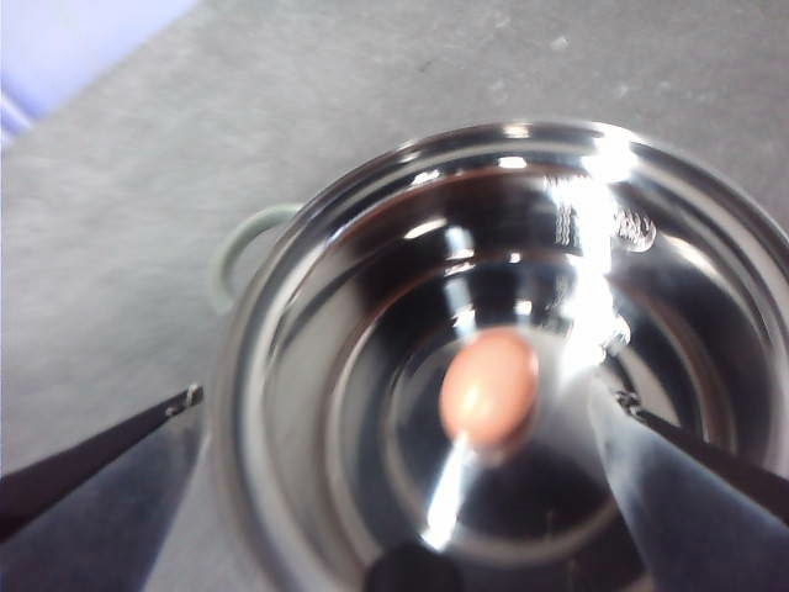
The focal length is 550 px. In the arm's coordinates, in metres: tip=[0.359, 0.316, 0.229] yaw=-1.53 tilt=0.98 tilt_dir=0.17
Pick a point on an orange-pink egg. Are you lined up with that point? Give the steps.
Orange-pink egg: at (491, 385)
Where the gripper would land, going straight down: (464, 539)
Error right in the image ≈ 0.020 m
Error up in the image ≈ 0.056 m
Image right, in the arm's axes = (cos(yaw), sin(yaw)) = (cos(-1.53), sin(-1.53)) = (0.041, -0.999)
Image up, in the arm's axes = (-sin(yaw), cos(yaw)) = (0.999, 0.041)
Move = error right × image right + error up × image up = 0.020 × (0.041, -0.999) + 0.056 × (0.999, 0.041) = (0.057, -0.018) m
Goal = tip + move = (0.359, 0.316) + (0.057, -0.018) = (0.416, 0.298) m
Distance to move = √(0.057² + (-0.018)²) = 0.060 m
Lined up (within 0.02 m)? 0.060 ≥ 0.02, so no
